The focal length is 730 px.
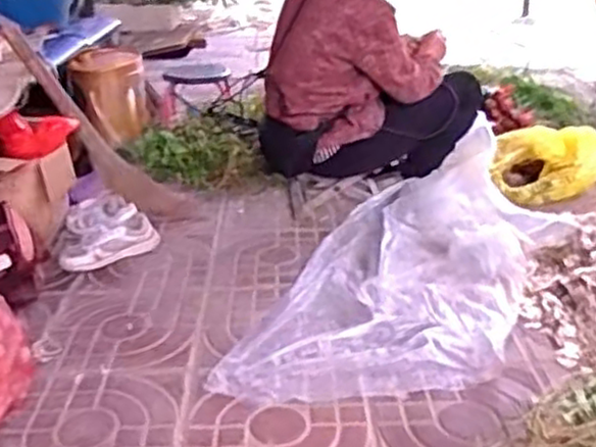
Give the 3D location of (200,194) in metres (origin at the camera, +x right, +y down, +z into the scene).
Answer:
(-0.274, -0.083, 2.042)

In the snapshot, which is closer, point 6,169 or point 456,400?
point 456,400

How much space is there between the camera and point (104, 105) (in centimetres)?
240.6

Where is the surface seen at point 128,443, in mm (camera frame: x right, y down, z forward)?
(-264, 339, 1148)

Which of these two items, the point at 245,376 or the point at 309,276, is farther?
the point at 309,276

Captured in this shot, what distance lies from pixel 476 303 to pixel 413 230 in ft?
1.086

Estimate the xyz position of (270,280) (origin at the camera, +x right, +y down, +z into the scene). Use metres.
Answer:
(-0.059, 0.121, 1.595)

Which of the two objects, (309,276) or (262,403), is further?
(309,276)

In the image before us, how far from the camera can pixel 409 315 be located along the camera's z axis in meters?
1.410

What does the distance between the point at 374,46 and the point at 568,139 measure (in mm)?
629

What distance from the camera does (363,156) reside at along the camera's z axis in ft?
5.913

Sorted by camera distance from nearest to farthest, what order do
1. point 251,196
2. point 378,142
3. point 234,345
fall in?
point 234,345 < point 378,142 < point 251,196

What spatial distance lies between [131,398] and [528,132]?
146.8 cm

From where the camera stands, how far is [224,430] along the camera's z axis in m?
1.171

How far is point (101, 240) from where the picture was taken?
5.403ft

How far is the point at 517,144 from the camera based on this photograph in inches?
84.87

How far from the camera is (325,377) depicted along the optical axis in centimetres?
128.2

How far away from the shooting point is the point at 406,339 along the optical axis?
4.427 ft

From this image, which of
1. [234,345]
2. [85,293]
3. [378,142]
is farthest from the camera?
[378,142]

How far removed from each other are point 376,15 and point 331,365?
2.735 ft

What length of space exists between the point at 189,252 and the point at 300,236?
27.4 centimetres

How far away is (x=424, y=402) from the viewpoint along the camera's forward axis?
1228 millimetres

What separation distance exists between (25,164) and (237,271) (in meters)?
0.534
